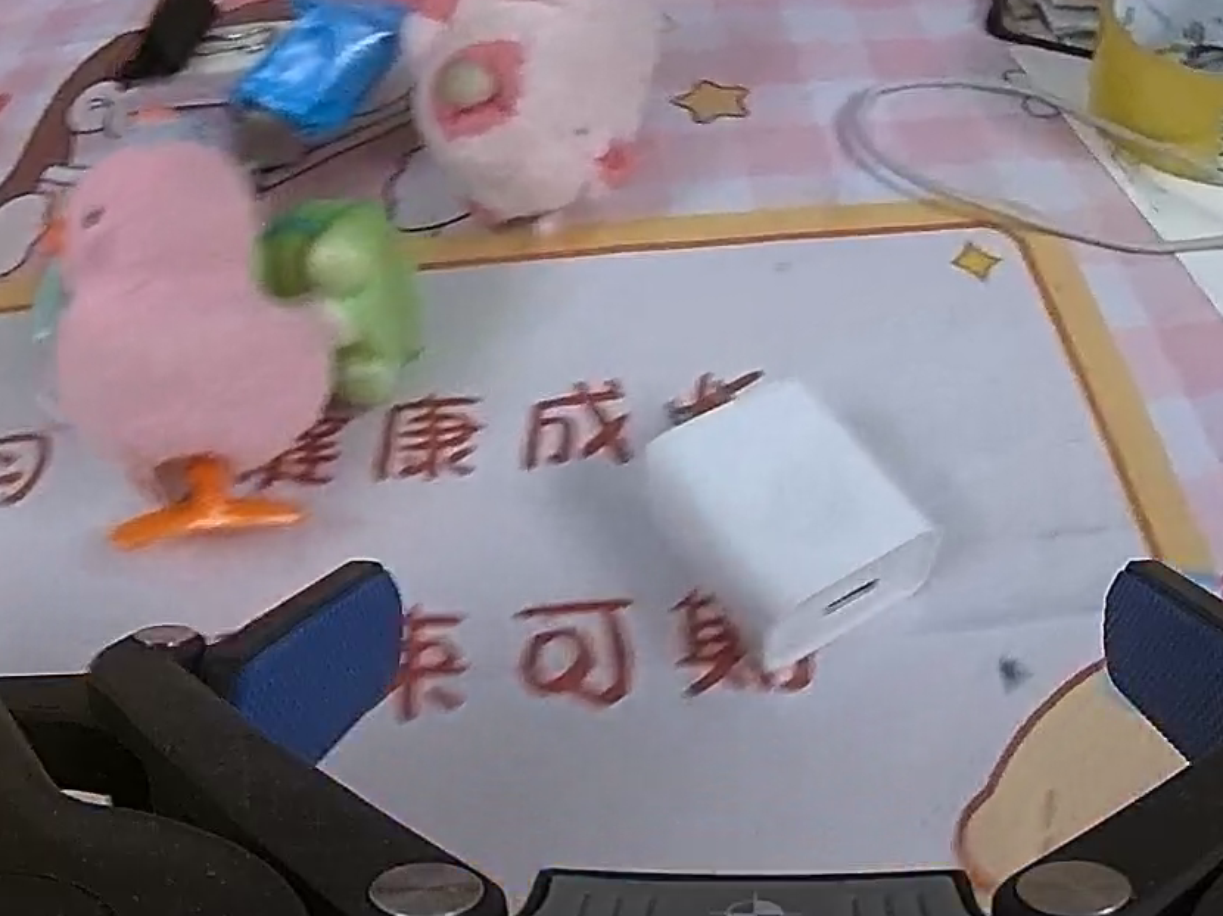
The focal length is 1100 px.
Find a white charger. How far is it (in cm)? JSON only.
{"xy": [766, 497], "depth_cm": 22.2}
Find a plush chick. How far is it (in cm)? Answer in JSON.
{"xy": [184, 370], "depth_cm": 20.9}
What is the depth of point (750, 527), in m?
0.217
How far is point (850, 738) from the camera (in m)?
0.210
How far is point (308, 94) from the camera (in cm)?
30.5
